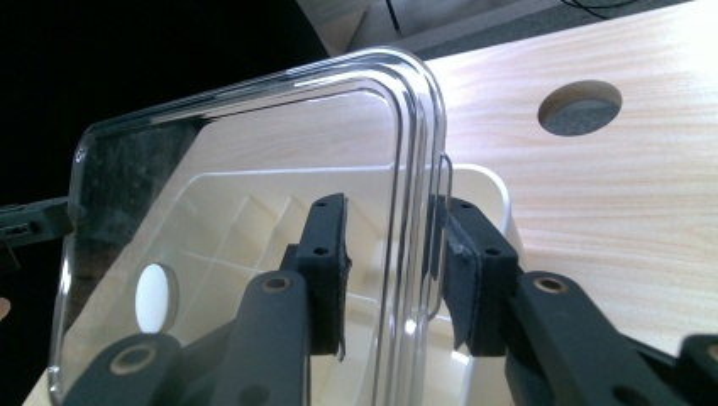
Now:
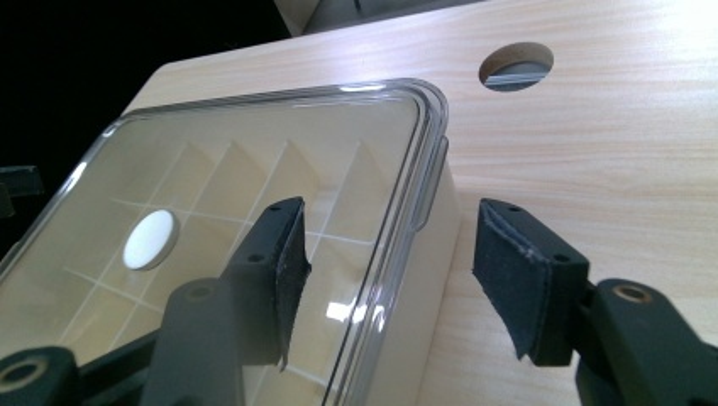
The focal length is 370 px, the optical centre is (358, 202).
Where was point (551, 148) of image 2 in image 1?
[627, 200]
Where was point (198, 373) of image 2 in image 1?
on the gripper
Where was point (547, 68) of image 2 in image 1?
[615, 108]
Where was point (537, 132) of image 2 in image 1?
[609, 182]
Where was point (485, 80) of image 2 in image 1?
[544, 122]
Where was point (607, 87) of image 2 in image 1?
[689, 130]
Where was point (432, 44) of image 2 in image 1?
[485, 85]
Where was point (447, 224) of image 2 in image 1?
hidden
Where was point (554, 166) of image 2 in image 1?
[632, 221]
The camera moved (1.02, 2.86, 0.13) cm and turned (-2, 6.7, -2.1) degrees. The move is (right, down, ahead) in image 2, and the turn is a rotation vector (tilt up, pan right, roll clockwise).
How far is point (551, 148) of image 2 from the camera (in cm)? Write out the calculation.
In image 1: (627, 200)
Lens distortion: small
Corrected for the turn = (627, 200) rotated by (2, -6.7, 2.1) degrees = (566, 196)
Shift in y = 196 - 148 = 48 px
Pixels from centre = 196 - 202 = -6 px
Depth = (focal length × move down - pixels from centre × move ahead) / shift = (370 × 2.86 - (-6) × 0.13) / 48 = (1058.2 - (-0.78)) / 48 = 1058.98 / 48 = 22.1 cm
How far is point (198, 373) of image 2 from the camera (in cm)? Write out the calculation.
In image 1: it moves with the camera, so can't triangulate
Depth by eye ≈ 4.8 cm
